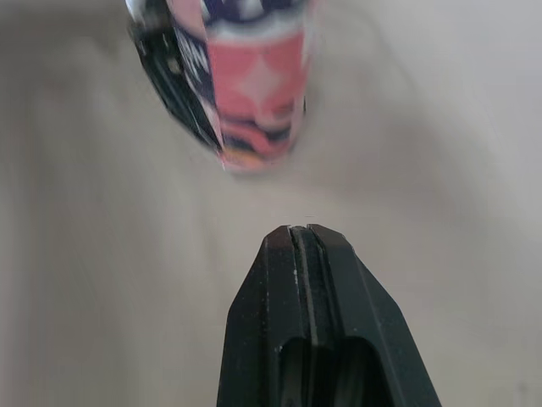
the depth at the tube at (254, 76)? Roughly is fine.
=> 0.13m
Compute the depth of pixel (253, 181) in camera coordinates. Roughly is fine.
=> 0.21m
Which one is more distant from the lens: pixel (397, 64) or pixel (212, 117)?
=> Pixel (397, 64)
